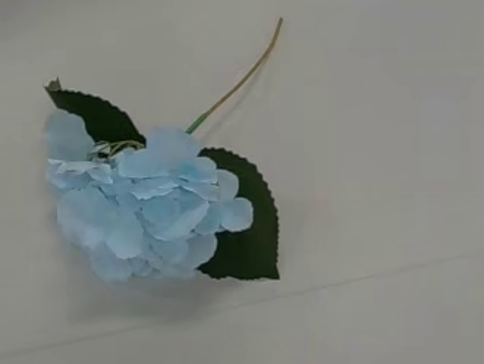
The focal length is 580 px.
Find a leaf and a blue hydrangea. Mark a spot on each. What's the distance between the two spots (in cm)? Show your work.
Leaf: pixel (258, 250), depth: about 40.0 cm
Blue hydrangea: pixel (160, 207), depth: about 36.9 cm
Offset across the image: about 7.4 cm
Depth offset = 40.0 - 36.9 = 3.1 cm
Total distance = sqrt(offset across the image^2 + depth offset^2) = sqrt(7.4^2 + 3.1^2) = 8.0 cm
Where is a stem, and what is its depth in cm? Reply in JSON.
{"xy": [280, 22], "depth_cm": 53.9}
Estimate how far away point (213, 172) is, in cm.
37.6
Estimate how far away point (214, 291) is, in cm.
41.0
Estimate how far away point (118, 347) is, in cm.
40.0
